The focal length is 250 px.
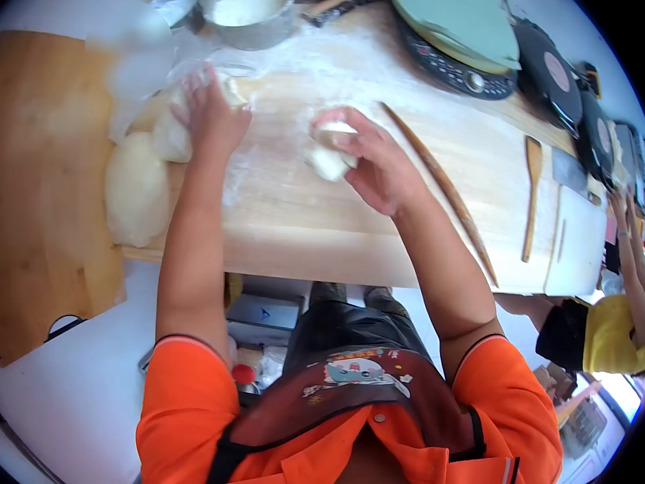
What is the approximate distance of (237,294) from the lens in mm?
1021

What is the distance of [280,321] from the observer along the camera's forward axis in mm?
1184

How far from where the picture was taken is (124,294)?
1.430 feet

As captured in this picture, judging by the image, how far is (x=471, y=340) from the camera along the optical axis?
268mm

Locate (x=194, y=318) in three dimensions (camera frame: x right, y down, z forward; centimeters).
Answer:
(-15.3, 9.2, 26.1)

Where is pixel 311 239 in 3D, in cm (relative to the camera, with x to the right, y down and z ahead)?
(-1.9, -0.4, 44.1)

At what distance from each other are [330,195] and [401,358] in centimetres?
28.2

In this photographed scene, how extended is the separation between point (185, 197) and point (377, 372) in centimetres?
33.6

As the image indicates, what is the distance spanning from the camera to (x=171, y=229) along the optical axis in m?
0.283

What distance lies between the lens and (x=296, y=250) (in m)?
0.440

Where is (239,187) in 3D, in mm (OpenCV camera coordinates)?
(-143, -98, 411)

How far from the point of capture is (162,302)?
0.255 meters

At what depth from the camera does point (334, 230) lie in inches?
17.46

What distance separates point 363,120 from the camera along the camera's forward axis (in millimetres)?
236
